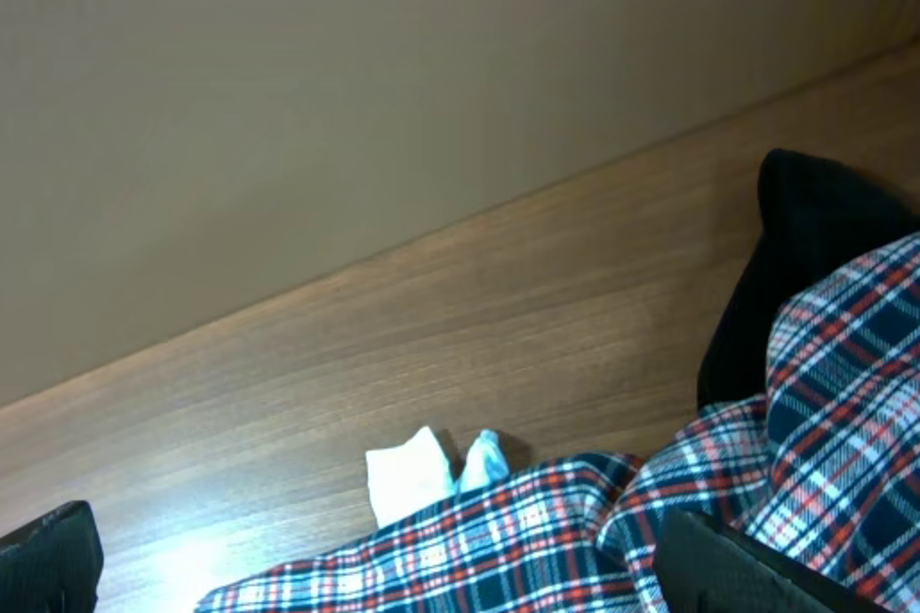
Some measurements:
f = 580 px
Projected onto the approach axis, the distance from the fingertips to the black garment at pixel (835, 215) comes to 12.7 inches.
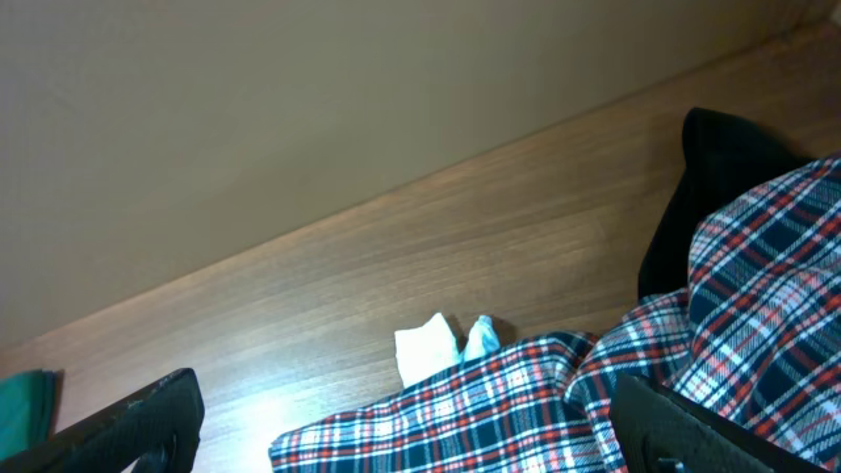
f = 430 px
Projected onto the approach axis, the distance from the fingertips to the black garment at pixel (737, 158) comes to 12.6 inches.
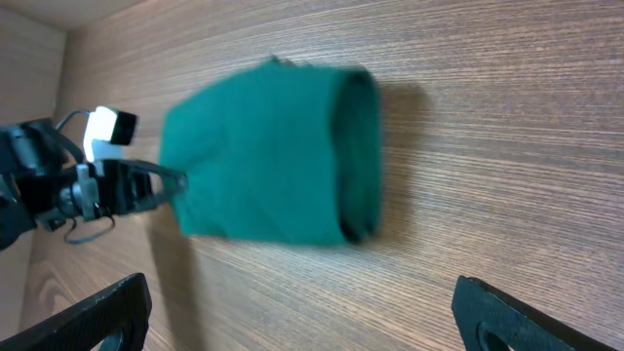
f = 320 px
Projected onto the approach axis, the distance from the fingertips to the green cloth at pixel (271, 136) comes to 7.5 inches.
